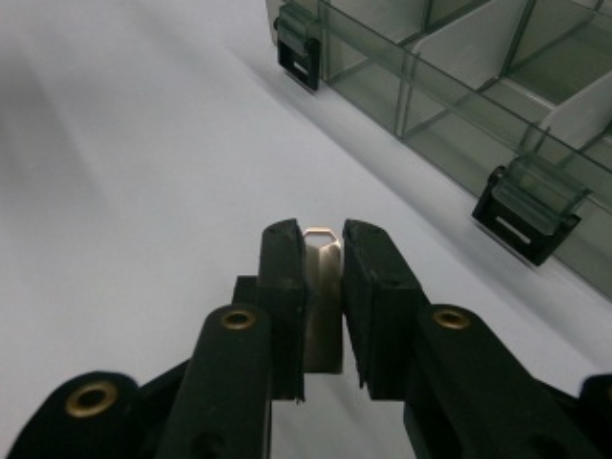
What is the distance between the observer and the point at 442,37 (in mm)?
145

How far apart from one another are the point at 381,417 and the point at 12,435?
0.355ft

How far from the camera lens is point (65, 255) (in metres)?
0.15

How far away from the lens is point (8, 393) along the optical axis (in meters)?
0.12

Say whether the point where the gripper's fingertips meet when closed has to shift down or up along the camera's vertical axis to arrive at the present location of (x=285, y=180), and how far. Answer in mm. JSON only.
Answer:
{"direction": "up", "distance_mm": 28}

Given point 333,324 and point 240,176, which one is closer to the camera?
point 333,324

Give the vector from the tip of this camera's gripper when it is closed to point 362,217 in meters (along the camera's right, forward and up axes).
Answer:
(0.017, 0.043, 0.013)

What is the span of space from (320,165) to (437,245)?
56mm

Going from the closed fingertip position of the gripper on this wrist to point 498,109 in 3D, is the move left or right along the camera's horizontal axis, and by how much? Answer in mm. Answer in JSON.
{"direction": "right", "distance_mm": 53}

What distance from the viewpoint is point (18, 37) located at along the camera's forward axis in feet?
0.79

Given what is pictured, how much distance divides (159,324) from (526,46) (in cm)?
18.0

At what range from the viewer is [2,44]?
0.24 metres

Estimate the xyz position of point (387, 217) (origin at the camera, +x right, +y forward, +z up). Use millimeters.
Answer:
(30, 154, 5)

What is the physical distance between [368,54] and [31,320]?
0.505 feet

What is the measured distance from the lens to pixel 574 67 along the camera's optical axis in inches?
6.55

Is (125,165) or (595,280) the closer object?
(595,280)

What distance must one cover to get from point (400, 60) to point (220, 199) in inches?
3.26

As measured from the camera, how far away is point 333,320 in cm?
9.0

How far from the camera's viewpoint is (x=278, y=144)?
178 millimetres

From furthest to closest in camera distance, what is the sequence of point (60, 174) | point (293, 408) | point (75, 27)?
point (75, 27) > point (60, 174) > point (293, 408)

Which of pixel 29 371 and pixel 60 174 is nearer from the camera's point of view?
pixel 29 371

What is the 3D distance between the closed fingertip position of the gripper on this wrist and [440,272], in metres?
0.05

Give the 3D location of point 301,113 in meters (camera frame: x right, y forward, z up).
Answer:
(-0.002, 0.188, 0.052)

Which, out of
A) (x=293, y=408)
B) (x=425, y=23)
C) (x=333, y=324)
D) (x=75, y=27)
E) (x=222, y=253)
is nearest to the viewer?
(x=333, y=324)

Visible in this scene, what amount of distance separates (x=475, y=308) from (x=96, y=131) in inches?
6.97

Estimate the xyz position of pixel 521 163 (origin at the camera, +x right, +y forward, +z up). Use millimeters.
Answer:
(62, 122, 19)

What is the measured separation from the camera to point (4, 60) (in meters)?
0.23
